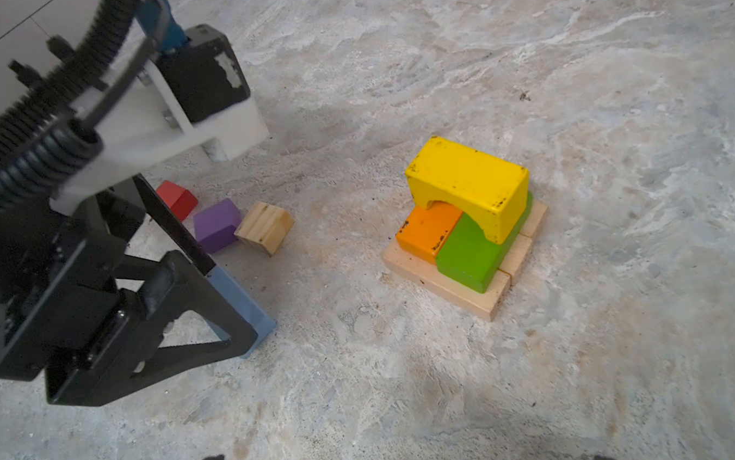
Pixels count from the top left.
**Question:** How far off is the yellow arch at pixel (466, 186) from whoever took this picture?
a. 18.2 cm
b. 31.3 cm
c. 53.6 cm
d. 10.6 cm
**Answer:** a

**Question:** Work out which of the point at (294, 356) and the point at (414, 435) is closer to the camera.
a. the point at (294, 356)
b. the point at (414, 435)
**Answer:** b

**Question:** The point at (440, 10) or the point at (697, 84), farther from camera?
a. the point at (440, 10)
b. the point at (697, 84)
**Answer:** a

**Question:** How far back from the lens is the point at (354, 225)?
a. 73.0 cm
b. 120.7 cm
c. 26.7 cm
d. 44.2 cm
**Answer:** c

